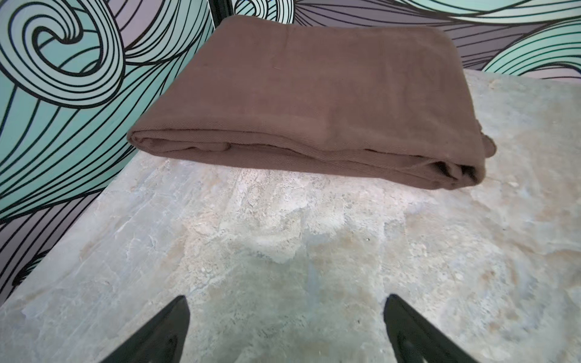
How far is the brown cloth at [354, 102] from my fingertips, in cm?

roughly 20.4 centimetres

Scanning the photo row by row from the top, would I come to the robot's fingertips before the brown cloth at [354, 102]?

no

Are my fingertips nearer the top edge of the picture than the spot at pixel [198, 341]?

yes

